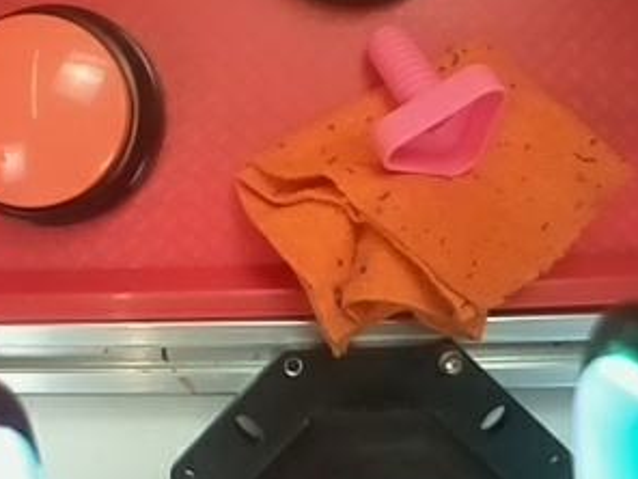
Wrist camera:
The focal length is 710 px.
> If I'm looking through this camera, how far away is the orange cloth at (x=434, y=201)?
25.5 centimeters
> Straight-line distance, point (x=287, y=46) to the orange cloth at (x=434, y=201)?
9.0 centimeters
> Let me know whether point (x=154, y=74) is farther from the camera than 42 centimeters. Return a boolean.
false
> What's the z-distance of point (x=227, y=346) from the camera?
28.8 centimeters
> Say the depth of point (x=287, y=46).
28.5 centimeters
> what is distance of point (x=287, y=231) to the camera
25.7 centimeters
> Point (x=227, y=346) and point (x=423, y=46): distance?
14.5 centimeters
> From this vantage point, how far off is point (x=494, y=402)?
27.2 centimeters
